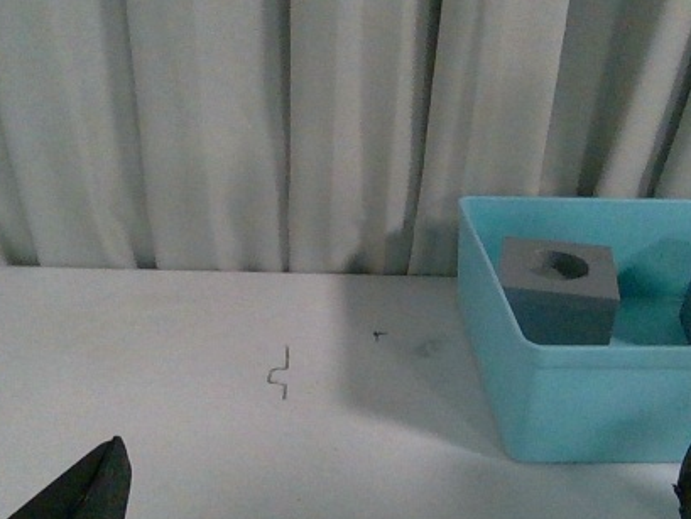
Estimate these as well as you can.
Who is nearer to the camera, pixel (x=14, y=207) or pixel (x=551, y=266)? pixel (x=551, y=266)
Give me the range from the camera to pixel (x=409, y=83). 57.7 cm
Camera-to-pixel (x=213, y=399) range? 50.8 cm
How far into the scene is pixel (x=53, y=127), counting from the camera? 58.8 cm
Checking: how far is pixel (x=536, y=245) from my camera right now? 55.2 cm
